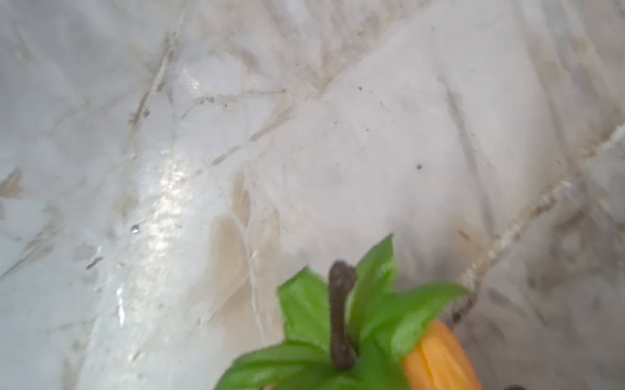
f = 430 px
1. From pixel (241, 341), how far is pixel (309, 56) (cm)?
9.3 cm
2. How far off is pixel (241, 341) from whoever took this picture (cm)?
14.6 cm
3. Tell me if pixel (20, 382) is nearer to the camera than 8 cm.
no
